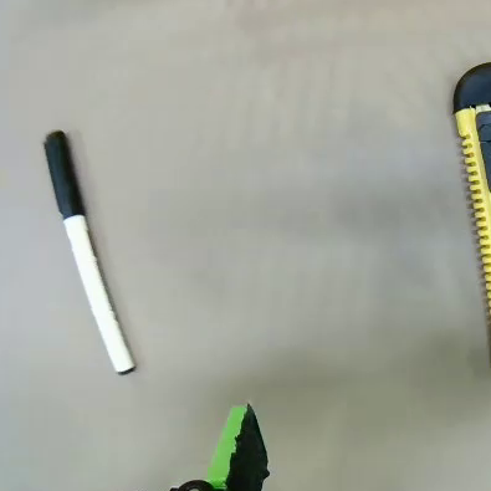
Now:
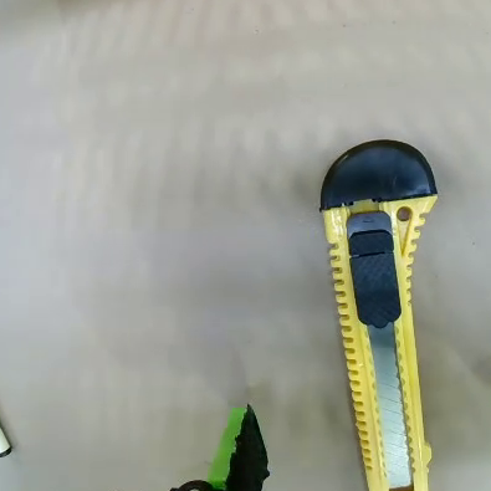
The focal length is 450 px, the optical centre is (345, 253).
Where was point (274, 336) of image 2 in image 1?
[417, 217]
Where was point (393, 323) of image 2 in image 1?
out of view
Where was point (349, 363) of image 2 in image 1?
[481, 230]
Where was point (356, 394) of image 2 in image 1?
[486, 257]
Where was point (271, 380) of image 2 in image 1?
[415, 257]
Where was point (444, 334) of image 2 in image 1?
out of view
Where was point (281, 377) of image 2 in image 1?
[423, 252]
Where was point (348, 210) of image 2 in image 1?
[475, 110]
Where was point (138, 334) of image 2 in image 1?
[296, 227]
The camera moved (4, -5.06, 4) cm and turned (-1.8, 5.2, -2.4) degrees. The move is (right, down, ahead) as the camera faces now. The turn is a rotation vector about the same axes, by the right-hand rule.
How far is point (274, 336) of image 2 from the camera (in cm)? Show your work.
In image 1: (417, 217)
Lens distortion: small
Without the rotation = (417, 217) rotated by (1.8, -5.2, 2.4) degrees = (377, 205)
Shift in y = 205 - 336 = -131 px
Pixels from centre = 205 - 253 = -48 px
Depth = (focal length * move down - pixels from centre * move ahead) / shift = (450 * (-5.06) - (-48) * 4) / (-131) = (-2277 - (-192)) / (-131) = -2085 / (-131) = 15.9 cm
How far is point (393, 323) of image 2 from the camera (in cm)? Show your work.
In image 1: out of view, so can't triangulate
Estimated depth: about 14.4 cm
